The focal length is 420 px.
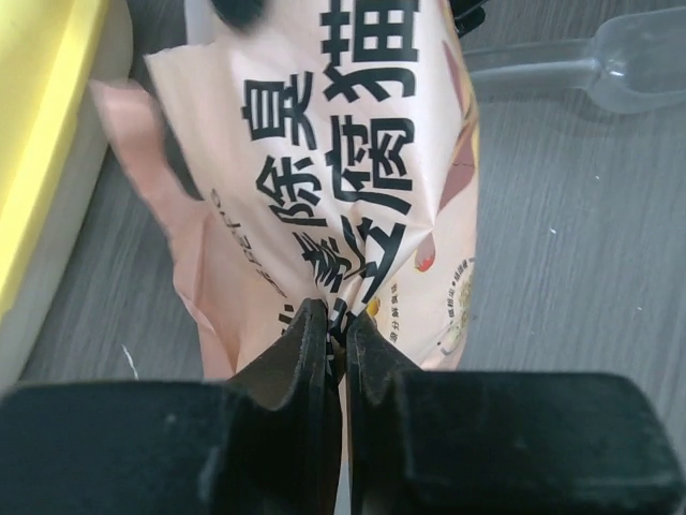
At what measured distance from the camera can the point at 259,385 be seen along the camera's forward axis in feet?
0.248

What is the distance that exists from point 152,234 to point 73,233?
4.5 cm

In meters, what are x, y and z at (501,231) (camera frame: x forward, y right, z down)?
(0.284, 0.106, -0.019)

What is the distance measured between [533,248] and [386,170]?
205 mm

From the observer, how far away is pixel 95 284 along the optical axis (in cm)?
27.5

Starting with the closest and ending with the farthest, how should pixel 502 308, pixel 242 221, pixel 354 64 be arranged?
pixel 354 64
pixel 242 221
pixel 502 308

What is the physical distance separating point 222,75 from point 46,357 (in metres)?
0.246

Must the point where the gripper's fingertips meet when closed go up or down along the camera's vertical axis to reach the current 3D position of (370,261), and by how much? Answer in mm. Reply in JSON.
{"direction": "up", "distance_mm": 18}

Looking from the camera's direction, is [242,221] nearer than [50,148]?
Yes

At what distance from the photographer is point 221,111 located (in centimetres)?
12.8

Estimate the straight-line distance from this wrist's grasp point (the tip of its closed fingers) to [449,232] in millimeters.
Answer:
66

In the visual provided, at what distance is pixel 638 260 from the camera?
285 mm

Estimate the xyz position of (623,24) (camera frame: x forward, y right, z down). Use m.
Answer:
(0.297, 0.199, -0.168)

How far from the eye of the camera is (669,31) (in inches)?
11.72

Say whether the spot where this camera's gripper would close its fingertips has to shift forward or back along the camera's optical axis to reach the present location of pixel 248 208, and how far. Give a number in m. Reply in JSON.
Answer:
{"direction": "back", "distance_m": 0.018}

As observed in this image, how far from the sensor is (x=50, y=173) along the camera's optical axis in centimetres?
20.0

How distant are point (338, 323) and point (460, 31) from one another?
259 millimetres

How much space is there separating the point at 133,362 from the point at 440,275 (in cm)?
20.9

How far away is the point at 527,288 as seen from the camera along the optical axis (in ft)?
0.924

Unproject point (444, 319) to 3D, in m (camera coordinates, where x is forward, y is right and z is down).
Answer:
(0.184, 0.044, 0.026)

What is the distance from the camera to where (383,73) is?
10.9cm

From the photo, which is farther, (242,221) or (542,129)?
(542,129)

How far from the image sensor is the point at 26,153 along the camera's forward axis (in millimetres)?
197

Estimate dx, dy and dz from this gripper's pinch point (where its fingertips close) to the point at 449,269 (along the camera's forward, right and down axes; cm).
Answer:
(3.5, 5.0, -1.4)

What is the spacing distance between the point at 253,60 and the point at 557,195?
24.2 centimetres

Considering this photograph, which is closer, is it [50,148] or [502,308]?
[50,148]

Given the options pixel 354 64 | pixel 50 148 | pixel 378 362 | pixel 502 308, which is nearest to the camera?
pixel 378 362
